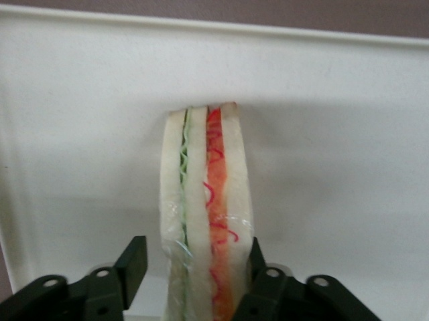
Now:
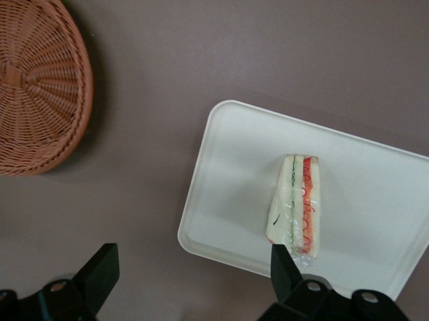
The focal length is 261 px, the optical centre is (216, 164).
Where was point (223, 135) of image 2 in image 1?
[22, 101]
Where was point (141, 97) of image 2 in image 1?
out of view
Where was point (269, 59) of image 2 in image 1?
out of view
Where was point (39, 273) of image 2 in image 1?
out of view
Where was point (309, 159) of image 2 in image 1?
[217, 112]
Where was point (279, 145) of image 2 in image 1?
[149, 95]
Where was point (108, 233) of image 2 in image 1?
out of view
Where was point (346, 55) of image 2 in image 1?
out of view
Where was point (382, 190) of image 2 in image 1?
[388, 143]
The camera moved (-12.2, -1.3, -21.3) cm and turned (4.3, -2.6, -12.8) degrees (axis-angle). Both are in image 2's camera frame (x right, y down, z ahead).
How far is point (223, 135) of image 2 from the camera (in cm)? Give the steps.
Same point in image 1: (22, 101)
Lens distortion: small
With the camera's turn undone = (22, 101) rotated by (-4.3, 2.6, 12.8) degrees = (59, 85)
Parallax in x = 59 − 223 = -164 px
Pixels from centre = 59 − 216 = -157 px
Depth = (focal length × move right − pixels from centre × move ahead) / parallax = (261 × (-12.2) − (-157) × (-21.3)) / (-164) = (-3184.2 − 3344.1) / (-164) = -6528.3 / (-164) = 39.8 cm
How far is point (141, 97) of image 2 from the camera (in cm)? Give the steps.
Same point in image 1: out of view, so can't triangulate
Depth ≈ 39.5 cm
